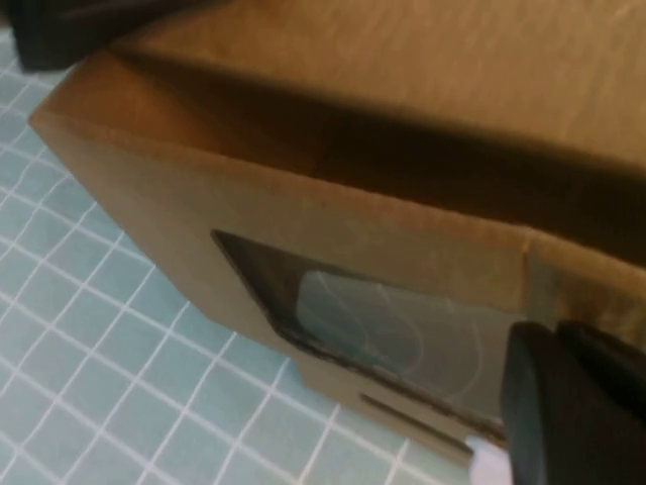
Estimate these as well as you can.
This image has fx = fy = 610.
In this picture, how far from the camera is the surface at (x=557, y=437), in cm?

7.4 centimetres.

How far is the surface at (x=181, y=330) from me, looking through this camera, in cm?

46.0 centimetres or so.

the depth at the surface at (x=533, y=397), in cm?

Close to 9.3 centimetres.

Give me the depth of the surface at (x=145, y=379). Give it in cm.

That's 44.4 centimetres.

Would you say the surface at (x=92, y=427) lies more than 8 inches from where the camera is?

yes

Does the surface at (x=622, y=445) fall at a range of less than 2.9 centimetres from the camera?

no

